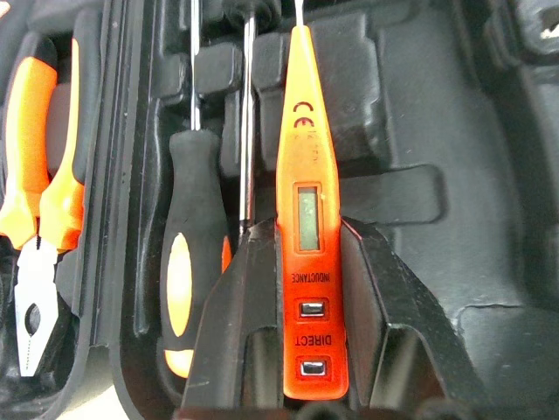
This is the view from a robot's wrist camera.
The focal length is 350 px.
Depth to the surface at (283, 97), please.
Estimated at 11.3 centimetres.
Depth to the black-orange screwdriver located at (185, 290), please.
Estimated at 10.7 centimetres.
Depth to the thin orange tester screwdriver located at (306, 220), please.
Estimated at 9.0 centimetres.
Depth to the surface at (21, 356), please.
Estimated at 12.4 centimetres.
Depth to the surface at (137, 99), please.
Estimated at 12.4 centimetres.
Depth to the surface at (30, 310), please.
Estimated at 12.9 centimetres.
